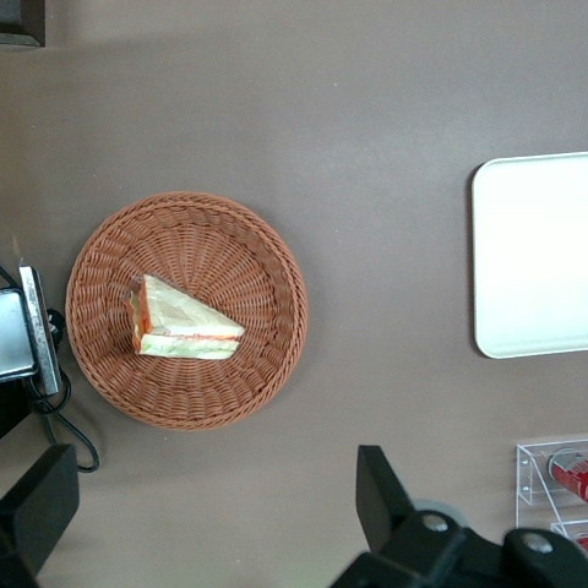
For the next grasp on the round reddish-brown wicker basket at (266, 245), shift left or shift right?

right

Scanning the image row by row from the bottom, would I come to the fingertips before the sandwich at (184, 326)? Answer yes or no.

yes

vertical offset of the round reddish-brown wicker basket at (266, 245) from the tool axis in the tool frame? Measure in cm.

4.9 cm up

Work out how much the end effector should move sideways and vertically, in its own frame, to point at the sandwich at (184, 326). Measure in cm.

6.5 cm left, 3.6 cm down

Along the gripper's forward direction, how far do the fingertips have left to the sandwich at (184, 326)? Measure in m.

0.358 m

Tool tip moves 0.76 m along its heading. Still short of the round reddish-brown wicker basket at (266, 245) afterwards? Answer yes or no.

no

